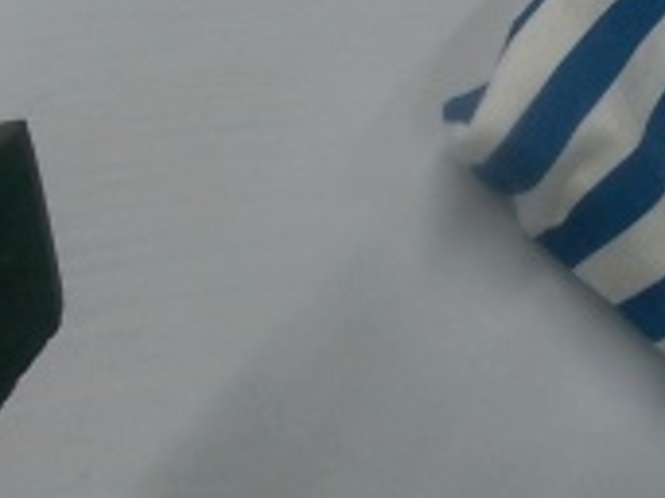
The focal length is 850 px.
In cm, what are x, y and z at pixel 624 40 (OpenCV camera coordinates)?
(5.3, -3.8, 14.8)

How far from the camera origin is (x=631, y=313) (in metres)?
0.140

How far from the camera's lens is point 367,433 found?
147 mm

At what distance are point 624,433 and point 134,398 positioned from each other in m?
0.086

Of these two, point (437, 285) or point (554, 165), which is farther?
point (437, 285)

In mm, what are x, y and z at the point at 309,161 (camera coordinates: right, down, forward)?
(-4, -17, 168)

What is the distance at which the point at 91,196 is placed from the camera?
167 mm

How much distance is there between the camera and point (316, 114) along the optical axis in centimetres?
17.2

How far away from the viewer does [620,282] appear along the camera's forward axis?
13.8 cm

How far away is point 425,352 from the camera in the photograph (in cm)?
15.2

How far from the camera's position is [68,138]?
0.172m

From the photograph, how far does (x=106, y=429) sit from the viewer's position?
15.0cm

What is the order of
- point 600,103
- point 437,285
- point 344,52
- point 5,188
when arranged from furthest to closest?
point 344,52 > point 437,285 > point 600,103 > point 5,188

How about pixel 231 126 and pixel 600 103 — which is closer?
pixel 600 103

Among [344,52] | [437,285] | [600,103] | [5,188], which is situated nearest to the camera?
[5,188]

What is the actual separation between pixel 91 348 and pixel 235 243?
3.2cm

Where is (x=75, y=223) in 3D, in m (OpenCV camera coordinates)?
(-0.048, -0.005, 0.165)

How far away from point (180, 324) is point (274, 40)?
6.4 cm

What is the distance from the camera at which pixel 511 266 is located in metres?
0.158

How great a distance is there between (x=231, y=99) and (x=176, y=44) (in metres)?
0.018

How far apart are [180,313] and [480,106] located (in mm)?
65

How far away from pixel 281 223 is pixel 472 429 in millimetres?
53

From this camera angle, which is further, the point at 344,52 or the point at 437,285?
the point at 344,52
